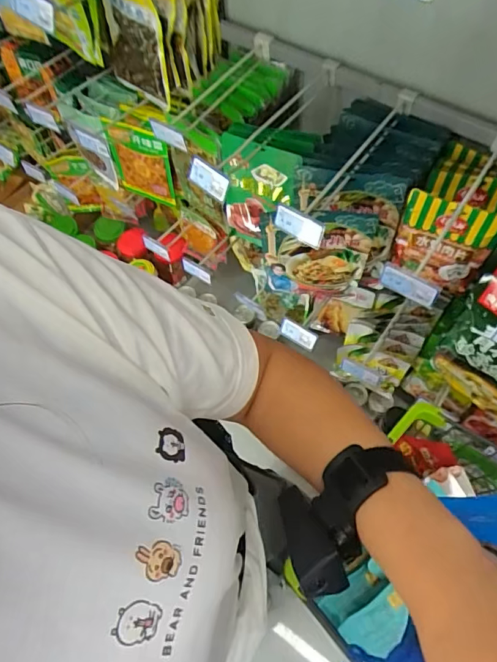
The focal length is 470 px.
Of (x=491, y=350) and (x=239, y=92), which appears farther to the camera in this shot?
(x=239, y=92)

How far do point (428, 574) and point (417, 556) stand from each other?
1.0 cm

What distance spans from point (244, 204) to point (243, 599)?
71.9 cm

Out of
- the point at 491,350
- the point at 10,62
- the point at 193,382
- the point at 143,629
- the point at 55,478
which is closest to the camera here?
the point at 55,478

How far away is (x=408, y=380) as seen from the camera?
1.129m

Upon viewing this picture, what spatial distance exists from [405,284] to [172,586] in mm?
529

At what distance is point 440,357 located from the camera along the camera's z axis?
0.866 meters

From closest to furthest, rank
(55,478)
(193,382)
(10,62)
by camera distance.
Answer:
1. (55,478)
2. (193,382)
3. (10,62)

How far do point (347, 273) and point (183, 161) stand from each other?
17.64 inches

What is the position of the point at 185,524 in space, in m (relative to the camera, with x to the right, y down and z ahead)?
(-0.034, 0.103, 0.248)

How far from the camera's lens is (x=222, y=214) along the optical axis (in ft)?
3.435

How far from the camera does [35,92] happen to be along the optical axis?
1.253m

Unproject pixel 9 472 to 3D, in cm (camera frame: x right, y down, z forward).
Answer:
(-9.6, 5.7, 18.8)

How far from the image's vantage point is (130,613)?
0.222 m

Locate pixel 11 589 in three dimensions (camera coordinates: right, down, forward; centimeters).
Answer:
(-9.4, 10.2, 18.4)

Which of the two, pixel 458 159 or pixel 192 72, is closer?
pixel 458 159

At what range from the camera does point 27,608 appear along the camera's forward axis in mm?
188

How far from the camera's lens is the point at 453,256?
2.709 ft

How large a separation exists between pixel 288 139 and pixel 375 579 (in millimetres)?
727

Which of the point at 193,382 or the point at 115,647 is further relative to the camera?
the point at 193,382

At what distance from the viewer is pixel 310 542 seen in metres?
0.297

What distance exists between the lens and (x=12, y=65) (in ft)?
4.104

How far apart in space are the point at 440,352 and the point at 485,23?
1.855 ft
